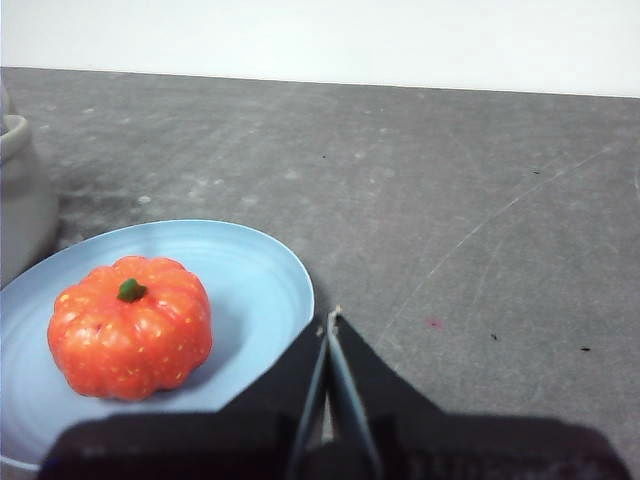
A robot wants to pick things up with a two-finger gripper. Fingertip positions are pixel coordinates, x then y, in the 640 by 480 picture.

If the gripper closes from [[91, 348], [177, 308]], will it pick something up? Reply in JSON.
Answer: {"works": false, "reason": "too_narrow"}

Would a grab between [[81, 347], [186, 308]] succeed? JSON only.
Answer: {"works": false, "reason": "too_narrow"}

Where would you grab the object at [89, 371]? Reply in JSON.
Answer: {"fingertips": [[44, 361], [215, 297]]}

